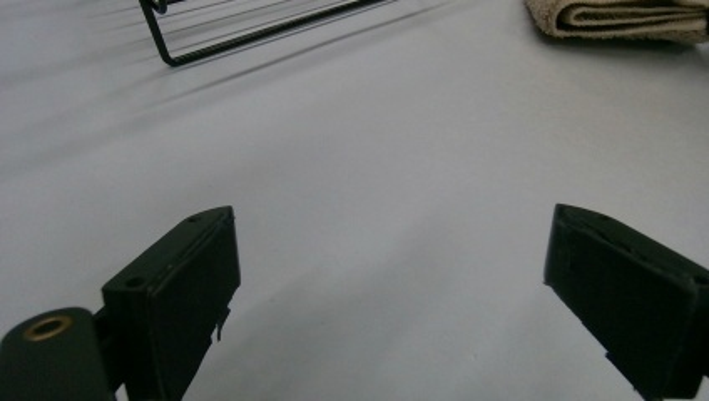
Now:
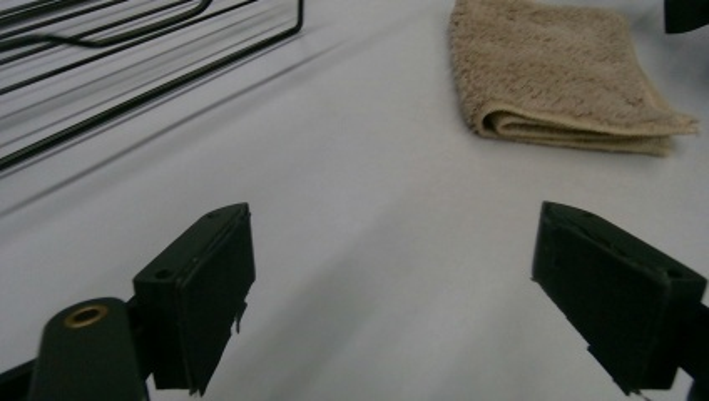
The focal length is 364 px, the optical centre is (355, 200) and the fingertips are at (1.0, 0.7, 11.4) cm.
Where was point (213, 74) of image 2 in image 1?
[350, 12]
